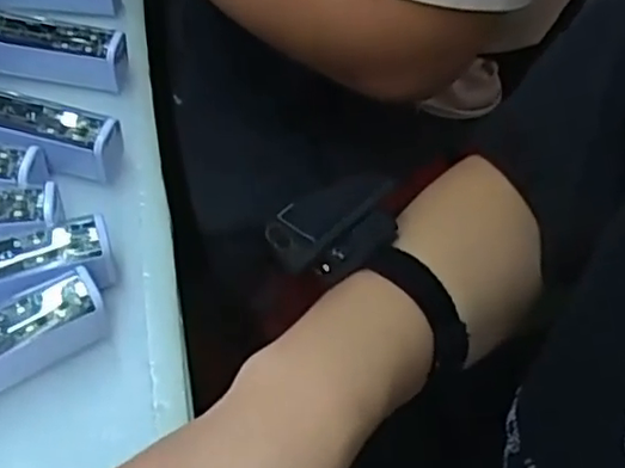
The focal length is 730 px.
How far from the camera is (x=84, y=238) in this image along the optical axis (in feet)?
1.248

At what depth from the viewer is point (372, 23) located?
424mm

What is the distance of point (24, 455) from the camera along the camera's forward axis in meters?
0.350

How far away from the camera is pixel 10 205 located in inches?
15.43

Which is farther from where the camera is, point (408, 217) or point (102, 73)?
point (102, 73)

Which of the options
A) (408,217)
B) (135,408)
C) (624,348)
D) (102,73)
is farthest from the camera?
(102,73)

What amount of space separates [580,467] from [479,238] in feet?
0.388

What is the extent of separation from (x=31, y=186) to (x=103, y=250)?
0.063m

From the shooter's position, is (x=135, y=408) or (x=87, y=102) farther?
(x=87, y=102)

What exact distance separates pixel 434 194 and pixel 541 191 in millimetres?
58

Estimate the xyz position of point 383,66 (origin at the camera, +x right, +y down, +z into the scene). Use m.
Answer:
(0.043, -0.102, 0.439)

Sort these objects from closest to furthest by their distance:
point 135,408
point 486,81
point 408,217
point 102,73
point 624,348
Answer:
point 624,348
point 135,408
point 408,217
point 102,73
point 486,81

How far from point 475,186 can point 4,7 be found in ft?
1.247

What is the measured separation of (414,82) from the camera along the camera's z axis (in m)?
0.454

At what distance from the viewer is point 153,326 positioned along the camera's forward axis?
39.1 cm

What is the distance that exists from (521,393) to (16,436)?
250 mm

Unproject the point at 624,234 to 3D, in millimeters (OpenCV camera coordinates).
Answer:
(122, 0, 296)

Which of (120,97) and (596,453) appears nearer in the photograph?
(596,453)

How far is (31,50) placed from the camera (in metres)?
0.471

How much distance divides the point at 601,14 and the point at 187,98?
39.4 centimetres

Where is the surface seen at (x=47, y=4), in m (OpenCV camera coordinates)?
(-0.201, -0.174, 0.530)

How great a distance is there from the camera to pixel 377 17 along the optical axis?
1.384 feet

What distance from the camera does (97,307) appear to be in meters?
0.360
